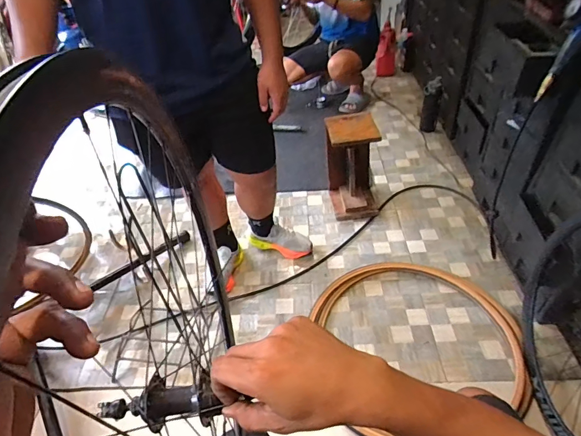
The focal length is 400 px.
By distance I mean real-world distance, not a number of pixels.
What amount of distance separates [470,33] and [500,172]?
0.798 metres

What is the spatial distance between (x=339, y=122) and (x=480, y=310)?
2.799 feet

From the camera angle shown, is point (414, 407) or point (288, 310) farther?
point (288, 310)

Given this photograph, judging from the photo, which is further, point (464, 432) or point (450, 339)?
point (450, 339)

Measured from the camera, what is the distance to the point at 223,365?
336mm

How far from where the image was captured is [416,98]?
2.530 m

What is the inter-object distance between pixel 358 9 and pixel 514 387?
197.8 cm

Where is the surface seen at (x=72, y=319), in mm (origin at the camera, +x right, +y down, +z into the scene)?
(-115, 54, 206)

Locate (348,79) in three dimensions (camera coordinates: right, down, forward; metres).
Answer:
(0.314, -0.754, 2.178)

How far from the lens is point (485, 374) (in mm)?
1210

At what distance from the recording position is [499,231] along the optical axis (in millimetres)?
1457

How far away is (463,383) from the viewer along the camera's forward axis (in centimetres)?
120.0

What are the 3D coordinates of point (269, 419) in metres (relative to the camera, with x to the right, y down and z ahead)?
(-0.018, 0.168, 0.330)

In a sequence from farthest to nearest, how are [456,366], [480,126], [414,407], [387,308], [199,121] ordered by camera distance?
[480,126], [387,308], [456,366], [199,121], [414,407]

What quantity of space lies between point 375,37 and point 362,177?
1070 millimetres

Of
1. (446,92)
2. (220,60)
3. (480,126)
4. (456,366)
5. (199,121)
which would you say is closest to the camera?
(220,60)

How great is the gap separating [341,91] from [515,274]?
155.7 cm

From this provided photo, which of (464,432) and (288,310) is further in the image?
(288,310)

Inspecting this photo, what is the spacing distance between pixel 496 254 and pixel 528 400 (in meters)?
0.553

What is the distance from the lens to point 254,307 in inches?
56.94

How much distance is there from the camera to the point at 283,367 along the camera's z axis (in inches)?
12.34

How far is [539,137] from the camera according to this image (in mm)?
1311

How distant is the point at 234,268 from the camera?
5.193 feet
